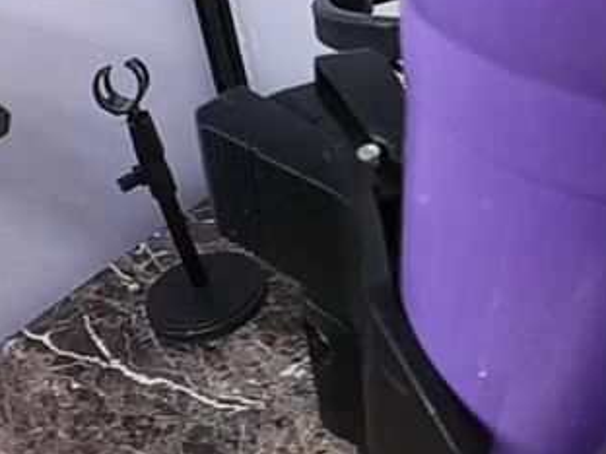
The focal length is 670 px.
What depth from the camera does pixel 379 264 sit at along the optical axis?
83 millimetres

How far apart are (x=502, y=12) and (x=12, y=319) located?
0.72 meters

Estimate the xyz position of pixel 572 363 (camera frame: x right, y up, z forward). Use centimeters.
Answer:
(2.5, -1.3, 5.9)

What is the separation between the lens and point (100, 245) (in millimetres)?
736

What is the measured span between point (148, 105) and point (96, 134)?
7.6cm

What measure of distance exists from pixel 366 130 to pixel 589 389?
5.8 cm

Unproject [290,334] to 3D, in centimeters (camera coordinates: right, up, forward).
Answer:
(-1.1, -8.9, 54.5)

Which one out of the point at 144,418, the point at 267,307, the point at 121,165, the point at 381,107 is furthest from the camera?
the point at 121,165

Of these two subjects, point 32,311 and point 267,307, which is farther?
point 32,311

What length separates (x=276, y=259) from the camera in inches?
4.55

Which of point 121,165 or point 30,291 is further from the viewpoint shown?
point 121,165

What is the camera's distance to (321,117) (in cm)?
11.6

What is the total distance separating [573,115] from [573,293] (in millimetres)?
18

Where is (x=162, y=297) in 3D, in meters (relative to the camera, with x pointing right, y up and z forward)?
(-0.130, -0.065, 0.602)

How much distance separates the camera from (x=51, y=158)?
670mm

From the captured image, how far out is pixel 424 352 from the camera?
0.07 m

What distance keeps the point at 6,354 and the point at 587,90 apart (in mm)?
653

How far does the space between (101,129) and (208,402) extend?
0.35 m

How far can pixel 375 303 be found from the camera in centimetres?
7.9

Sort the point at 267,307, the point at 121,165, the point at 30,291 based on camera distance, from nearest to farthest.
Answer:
the point at 267,307
the point at 30,291
the point at 121,165

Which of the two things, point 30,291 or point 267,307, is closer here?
point 267,307

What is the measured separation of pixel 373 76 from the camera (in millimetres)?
118

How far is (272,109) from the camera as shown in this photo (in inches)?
4.31
